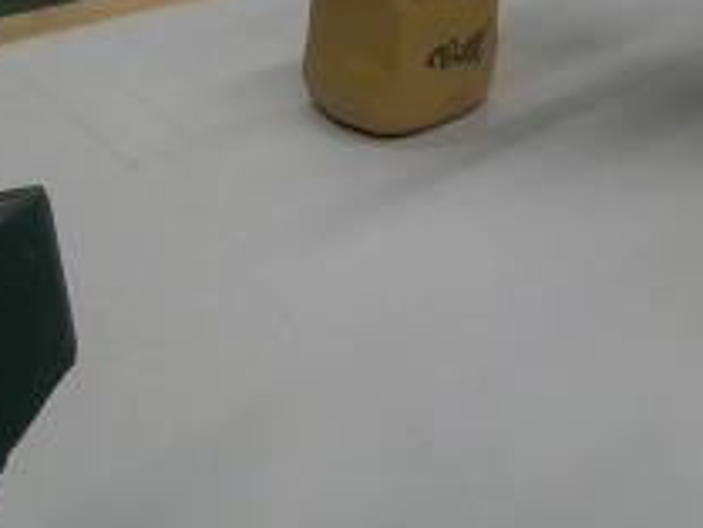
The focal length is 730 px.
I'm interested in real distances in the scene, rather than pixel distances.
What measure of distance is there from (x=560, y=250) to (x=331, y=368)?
9.1 centimetres

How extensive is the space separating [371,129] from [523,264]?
0.310 feet

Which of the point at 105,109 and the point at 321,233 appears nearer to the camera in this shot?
the point at 321,233

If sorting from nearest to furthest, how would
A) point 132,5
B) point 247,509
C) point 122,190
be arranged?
1. point 247,509
2. point 122,190
3. point 132,5

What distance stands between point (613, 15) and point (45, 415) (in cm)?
37.3

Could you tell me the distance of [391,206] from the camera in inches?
10.13

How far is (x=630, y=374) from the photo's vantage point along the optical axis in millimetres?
192

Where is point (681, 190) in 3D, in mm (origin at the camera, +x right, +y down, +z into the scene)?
(124, -28, 266)

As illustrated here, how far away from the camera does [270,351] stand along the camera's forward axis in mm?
200

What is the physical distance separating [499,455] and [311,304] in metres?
0.073

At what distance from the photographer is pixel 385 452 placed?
0.568ft

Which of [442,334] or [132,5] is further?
[132,5]

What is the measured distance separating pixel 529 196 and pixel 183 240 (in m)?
0.123

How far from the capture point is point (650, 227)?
248mm

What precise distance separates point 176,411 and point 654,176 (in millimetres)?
198

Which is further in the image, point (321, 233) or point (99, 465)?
point (321, 233)

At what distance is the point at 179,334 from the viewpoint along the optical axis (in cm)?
20.6

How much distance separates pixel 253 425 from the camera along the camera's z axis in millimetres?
180

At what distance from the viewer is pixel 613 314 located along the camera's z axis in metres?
0.212

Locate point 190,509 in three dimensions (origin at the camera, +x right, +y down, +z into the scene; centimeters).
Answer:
(-3.5, 5.4, 16.1)

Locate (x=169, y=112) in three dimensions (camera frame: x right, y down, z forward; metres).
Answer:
(-0.077, -0.064, 0.313)

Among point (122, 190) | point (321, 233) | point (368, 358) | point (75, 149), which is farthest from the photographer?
point (75, 149)

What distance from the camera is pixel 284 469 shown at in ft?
0.556
